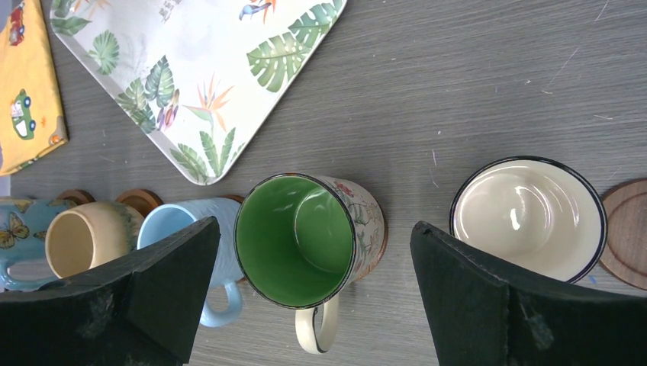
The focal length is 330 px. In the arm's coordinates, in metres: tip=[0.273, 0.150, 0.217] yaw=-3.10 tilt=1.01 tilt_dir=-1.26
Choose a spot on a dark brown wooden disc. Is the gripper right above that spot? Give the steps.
Dark brown wooden disc: at (623, 259)
Going straight down, the gripper lands at: (392, 219)
Offset right in the image ≈ 0.186 m
Offset up in the image ≈ -0.031 m
Image right, in the arm's axes = (cos(yaw), sin(yaw)) = (cos(-3.10), sin(-3.10)) = (-0.999, -0.042)
Image up, in the arm's axes = (-sin(yaw), cos(yaw)) = (0.042, -0.999)
Move = offset right * image right + offset up * image up = 0.186 * (-0.999, -0.042) + (-0.031) * (0.042, -0.999) = (-0.187, 0.023) m
Target = tip + move = (0.273, 0.150) + (-0.187, 0.023) = (0.086, 0.173) m
Distance to move = sqrt((-0.187)^2 + 0.023^2) = 0.188 m
Lined up (within 0.02 m)? 0.188 >= 0.02, so no
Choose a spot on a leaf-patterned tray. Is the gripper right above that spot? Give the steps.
Leaf-patterned tray: at (196, 61)
Going straight down, the gripper lands at: (392, 219)
Offset right in the image ≈ -0.246 m
Offset up in the image ≈ 0.203 m
Image right, in the arm's axes = (cos(yaw), sin(yaw)) = (cos(-3.10), sin(-3.10)) = (-0.999, -0.042)
Image up, in the arm's axes = (-sin(yaw), cos(yaw)) = (0.042, -0.999)
Move = offset right * image right + offset up * image up = -0.246 * (-0.999, -0.042) + 0.203 * (0.042, -0.999) = (0.254, -0.192) m
Target = tip + move = (0.273, 0.150) + (0.254, -0.192) = (0.527, -0.042) m
Distance to move = sqrt(0.254^2 + (-0.192)^2) = 0.318 m
Lined up (within 0.02 m)? 0.318 >= 0.02, so no
